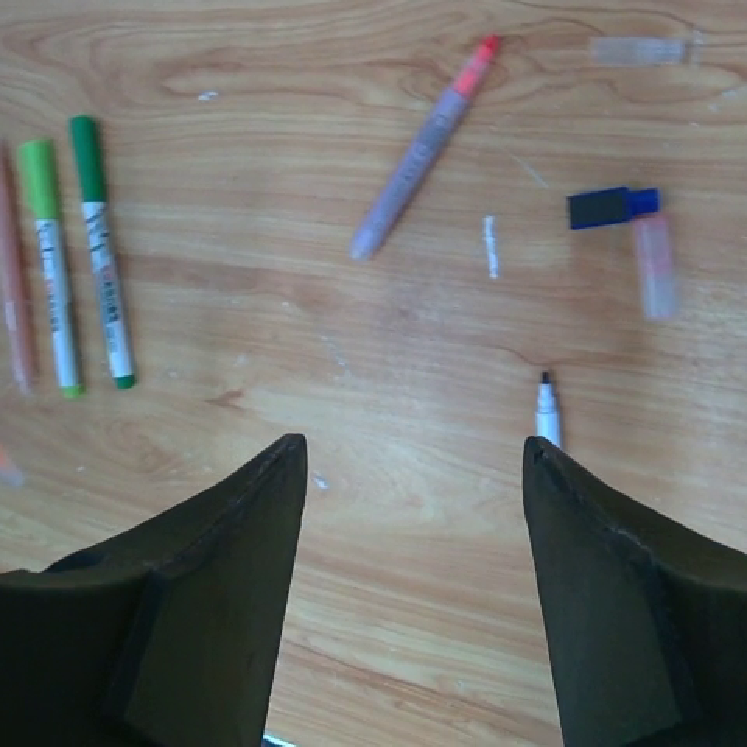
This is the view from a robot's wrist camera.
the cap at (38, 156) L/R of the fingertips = left
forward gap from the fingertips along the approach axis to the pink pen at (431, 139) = 6 in
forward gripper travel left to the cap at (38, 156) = 8 in
